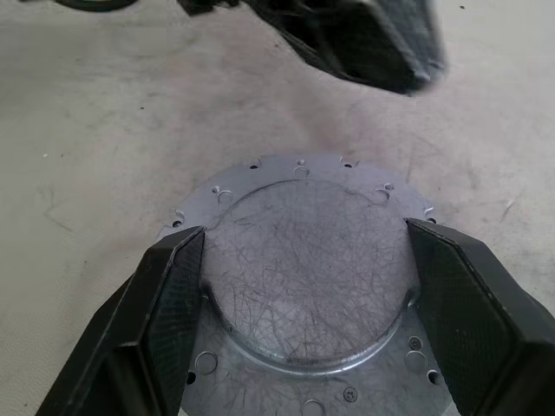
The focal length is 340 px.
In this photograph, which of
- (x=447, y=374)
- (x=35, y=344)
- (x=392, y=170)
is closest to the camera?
(x=447, y=374)

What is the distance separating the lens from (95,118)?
179 mm

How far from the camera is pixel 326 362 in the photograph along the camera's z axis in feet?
0.259

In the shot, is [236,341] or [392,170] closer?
[236,341]

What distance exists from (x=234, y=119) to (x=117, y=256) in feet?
0.294

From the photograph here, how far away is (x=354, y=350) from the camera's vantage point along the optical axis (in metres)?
0.080

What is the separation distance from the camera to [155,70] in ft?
0.659

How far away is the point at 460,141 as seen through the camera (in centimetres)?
17.2

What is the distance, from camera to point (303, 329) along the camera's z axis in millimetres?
83

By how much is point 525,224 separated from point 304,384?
0.409 ft

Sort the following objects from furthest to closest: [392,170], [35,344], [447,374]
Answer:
[392,170] → [35,344] → [447,374]

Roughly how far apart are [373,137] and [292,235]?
0.097 meters

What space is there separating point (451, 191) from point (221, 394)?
5.14 inches

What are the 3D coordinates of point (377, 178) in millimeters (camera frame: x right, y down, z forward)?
(35, -10, 115)

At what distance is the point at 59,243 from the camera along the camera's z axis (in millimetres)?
137

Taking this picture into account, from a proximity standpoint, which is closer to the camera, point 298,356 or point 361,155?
point 298,356

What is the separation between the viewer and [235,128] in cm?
17.6

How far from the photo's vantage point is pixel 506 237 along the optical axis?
0.141m

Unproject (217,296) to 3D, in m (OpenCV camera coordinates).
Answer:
(-0.015, 0.023, 0.088)

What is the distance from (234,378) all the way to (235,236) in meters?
0.038

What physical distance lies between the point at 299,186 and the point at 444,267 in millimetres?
50

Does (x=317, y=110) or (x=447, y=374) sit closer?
(x=447, y=374)

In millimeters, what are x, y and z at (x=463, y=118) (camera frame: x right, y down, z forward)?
(101, -48, 181)
